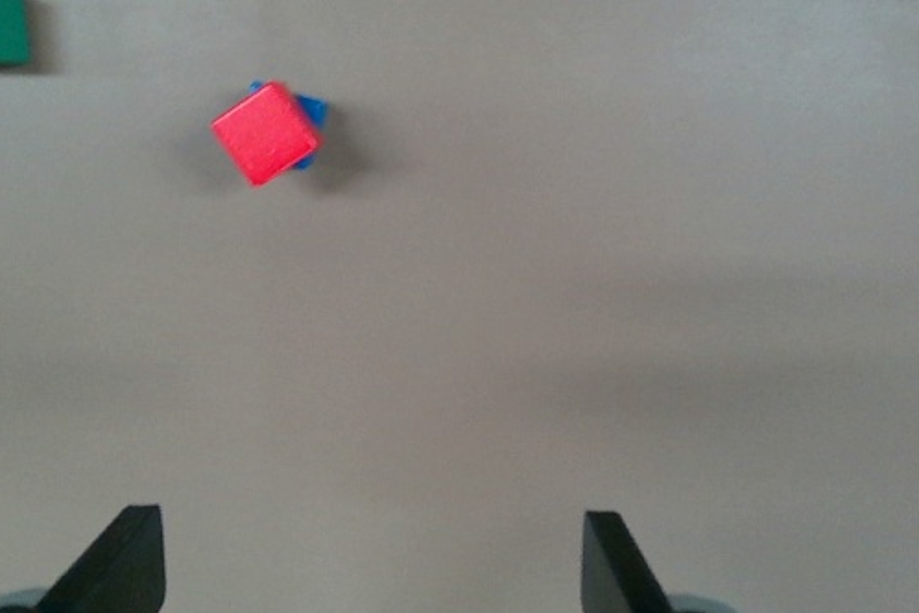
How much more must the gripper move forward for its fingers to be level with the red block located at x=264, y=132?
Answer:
0.302 metres
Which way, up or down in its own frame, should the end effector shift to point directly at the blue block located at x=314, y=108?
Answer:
up
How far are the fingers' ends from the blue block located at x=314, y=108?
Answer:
0.386 metres
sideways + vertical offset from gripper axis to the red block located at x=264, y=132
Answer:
0.089 metres to the left / 0.112 metres up
